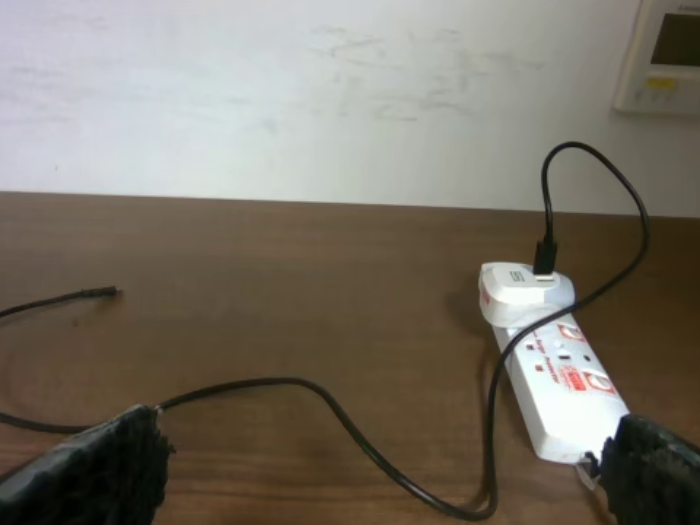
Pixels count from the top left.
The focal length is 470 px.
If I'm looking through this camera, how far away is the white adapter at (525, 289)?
~35 centimeters
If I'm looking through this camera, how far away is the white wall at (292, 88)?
~55 centimeters
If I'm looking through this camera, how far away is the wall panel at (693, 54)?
~50 centimeters
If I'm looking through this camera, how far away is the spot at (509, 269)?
~37 centimeters
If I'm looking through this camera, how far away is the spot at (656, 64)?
~51 centimeters
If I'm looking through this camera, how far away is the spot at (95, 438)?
~8 centimeters
